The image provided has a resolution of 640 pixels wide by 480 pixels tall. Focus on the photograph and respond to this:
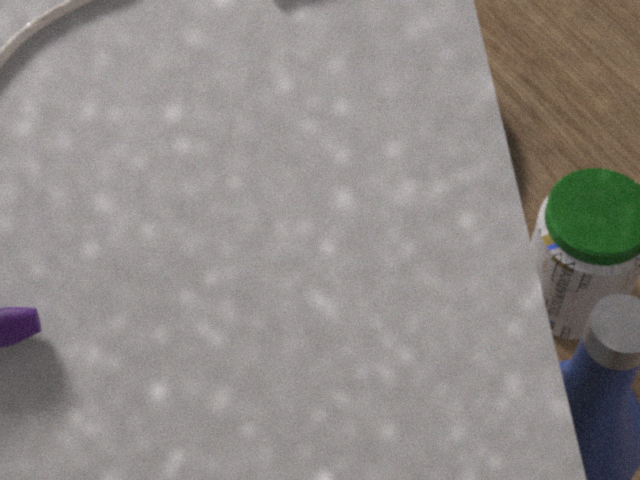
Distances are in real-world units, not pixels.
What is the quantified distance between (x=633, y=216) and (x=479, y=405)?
19.99 inches

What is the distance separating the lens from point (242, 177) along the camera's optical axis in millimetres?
300

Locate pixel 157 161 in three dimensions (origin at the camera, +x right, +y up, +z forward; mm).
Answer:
(-45, 22, 304)

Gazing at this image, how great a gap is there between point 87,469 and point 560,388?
11.4cm

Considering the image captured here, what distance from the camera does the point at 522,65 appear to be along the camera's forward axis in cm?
96.8

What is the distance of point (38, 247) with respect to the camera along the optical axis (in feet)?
0.947

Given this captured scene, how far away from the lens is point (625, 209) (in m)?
0.740

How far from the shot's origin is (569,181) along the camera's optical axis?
0.754 metres

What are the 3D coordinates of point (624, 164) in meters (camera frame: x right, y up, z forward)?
(0.253, 0.063, 0.908)

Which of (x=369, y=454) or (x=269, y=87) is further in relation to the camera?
(x=269, y=87)

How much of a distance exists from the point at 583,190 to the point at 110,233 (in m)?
0.517

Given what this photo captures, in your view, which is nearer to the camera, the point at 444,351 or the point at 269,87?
the point at 444,351

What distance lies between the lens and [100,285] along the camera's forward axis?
282 mm

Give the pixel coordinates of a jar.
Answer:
(586,245)

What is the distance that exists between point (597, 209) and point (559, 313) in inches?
3.55

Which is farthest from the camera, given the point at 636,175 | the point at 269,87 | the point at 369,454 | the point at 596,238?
the point at 636,175

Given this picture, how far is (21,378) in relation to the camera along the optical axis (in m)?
0.268

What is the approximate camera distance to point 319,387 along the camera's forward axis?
266mm
